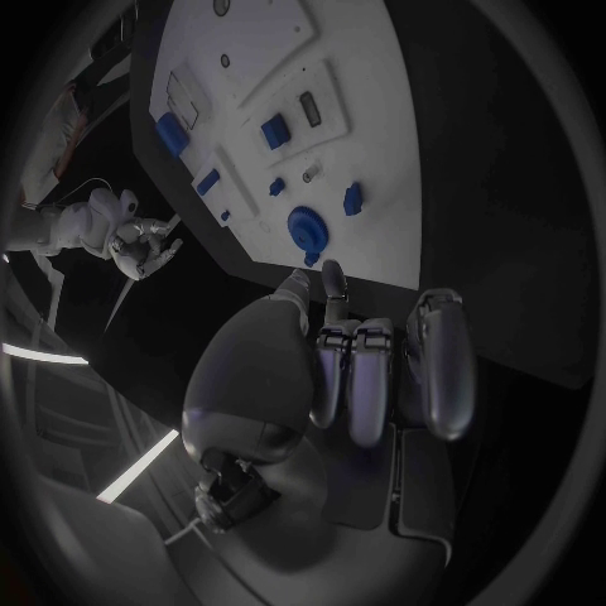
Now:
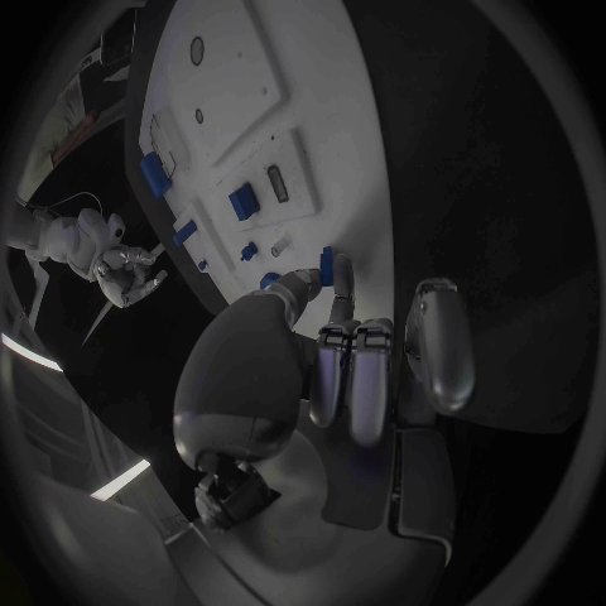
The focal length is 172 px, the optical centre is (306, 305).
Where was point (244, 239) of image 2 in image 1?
[271, 175]
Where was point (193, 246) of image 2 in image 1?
[215, 198]
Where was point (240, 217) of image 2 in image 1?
[272, 146]
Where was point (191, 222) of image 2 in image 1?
[213, 172]
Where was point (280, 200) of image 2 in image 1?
[313, 124]
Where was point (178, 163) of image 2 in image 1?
[200, 113]
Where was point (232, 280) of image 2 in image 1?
[256, 228]
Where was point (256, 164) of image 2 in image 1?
[288, 94]
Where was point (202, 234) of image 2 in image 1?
[225, 181]
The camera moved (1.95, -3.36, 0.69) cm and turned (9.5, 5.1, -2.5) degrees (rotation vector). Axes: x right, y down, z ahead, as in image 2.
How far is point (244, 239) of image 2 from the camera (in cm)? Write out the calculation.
Match in image 1: (271, 175)
Lens distortion: too large to triangulate
Estimated depth ≈ 19.8 cm
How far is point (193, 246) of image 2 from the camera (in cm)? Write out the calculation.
Match in image 1: (215, 198)
Lens distortion: too large to triangulate
Estimated depth ≈ 27.3 cm
